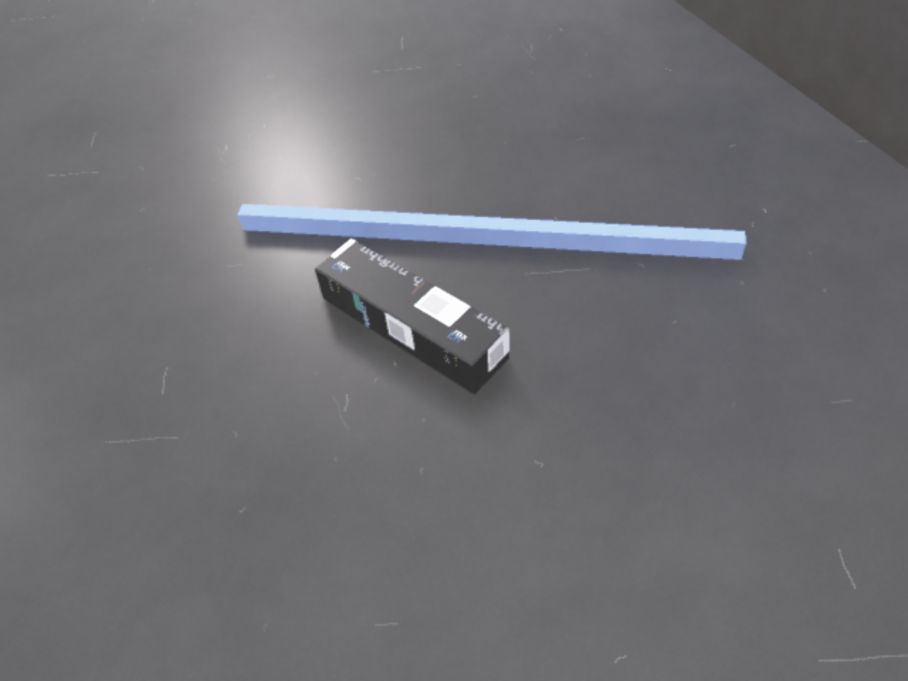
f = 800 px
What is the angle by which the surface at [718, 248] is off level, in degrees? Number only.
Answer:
88
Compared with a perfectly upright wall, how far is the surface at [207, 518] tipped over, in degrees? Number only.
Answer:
90
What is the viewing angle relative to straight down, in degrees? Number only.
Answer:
39
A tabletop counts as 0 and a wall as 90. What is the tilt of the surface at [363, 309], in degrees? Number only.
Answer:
90
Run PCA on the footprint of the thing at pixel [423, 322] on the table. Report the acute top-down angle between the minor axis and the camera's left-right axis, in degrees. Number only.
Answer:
45
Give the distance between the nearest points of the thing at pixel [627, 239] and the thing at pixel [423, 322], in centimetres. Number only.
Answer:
2.4
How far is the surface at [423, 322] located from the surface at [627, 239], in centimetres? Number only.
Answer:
11.5
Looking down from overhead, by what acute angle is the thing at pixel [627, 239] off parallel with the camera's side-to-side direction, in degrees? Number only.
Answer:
9
